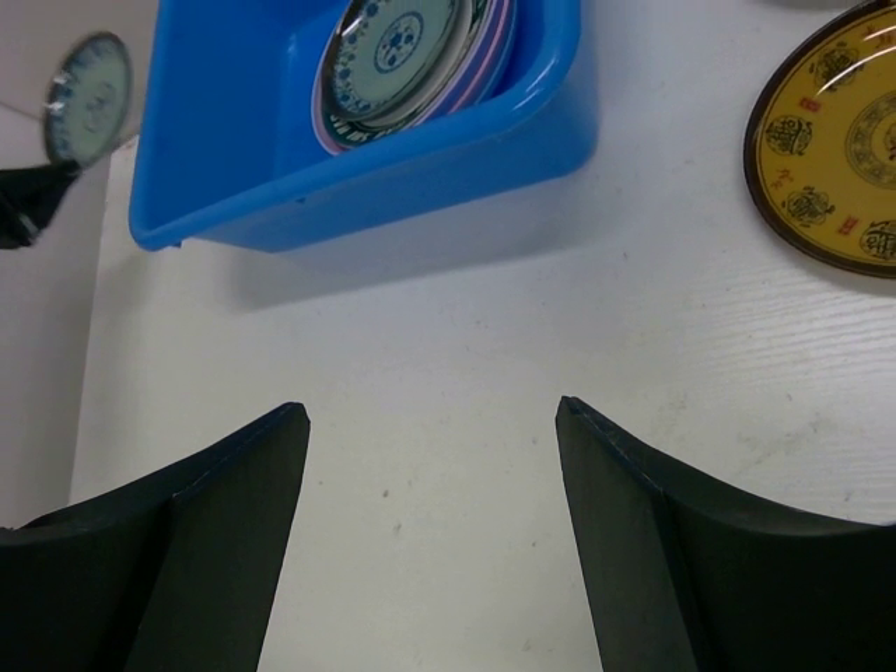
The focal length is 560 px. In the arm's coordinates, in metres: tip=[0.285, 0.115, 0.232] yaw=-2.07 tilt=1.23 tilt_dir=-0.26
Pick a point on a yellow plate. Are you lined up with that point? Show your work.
Yellow plate: at (833, 147)
Where the gripper would land, going straight down: (649, 456)
Gap right in the image ≈ 0.115 m
Gap up in the image ≈ 0.150 m
Image right, in the arm's axes = (cos(yaw), sin(yaw)) = (cos(-2.07), sin(-2.07)) = (-0.479, -0.878)
Image up, in the arm's axes = (-sin(yaw), cos(yaw)) = (0.878, -0.479)
Move = gap right × image right + gap up × image up = 0.115 × (-0.479, -0.878) + 0.150 × (0.878, -0.479) = (0.077, -0.173) m
Goal = tip + move = (0.285, 0.115) + (0.077, -0.173) = (0.362, -0.058) m
Distance to move = √(0.077² + (-0.173)²) = 0.189 m
Lined up (within 0.02 m)? 0.189 ≥ 0.02, so no
